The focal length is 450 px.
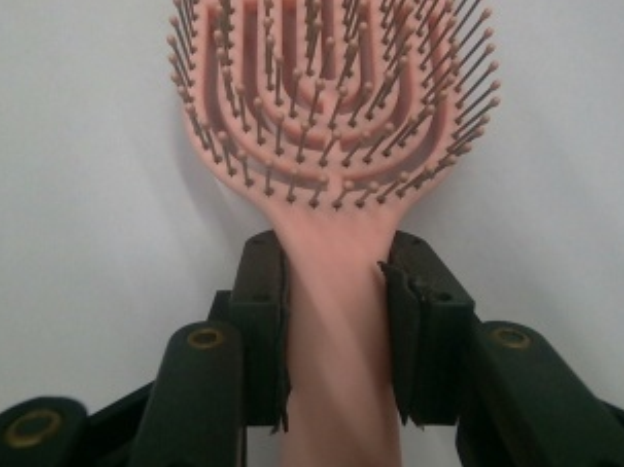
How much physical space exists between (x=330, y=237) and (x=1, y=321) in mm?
83

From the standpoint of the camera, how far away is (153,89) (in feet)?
0.393

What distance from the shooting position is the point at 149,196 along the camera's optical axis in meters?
0.114

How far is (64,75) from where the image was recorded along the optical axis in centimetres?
11.8

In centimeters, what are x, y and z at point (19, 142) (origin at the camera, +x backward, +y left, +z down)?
(-11.4, 7.6, -2.4)

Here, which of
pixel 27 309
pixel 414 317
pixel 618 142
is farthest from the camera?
pixel 618 142

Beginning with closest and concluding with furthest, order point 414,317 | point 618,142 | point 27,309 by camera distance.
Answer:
point 414,317
point 27,309
point 618,142

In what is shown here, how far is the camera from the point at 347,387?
0.263 feet

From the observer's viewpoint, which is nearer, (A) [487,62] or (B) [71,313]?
(B) [71,313]

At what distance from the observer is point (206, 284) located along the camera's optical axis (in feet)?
0.365

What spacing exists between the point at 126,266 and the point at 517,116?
0.113 m

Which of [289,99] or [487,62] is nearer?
[289,99]

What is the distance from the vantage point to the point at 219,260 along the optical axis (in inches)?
4.44

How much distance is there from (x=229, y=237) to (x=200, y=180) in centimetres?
1.7

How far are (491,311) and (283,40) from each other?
0.271ft

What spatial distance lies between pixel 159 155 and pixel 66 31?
4.5cm

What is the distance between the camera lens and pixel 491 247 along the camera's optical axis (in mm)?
119

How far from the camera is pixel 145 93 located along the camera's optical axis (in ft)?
0.392

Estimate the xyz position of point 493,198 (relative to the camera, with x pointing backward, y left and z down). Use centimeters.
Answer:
(-12.2, -4.8, -0.9)

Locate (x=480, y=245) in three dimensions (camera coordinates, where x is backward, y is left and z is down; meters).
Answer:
(-0.119, -0.044, 0.003)

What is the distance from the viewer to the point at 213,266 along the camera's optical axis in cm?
11.2

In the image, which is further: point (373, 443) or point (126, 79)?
point (126, 79)
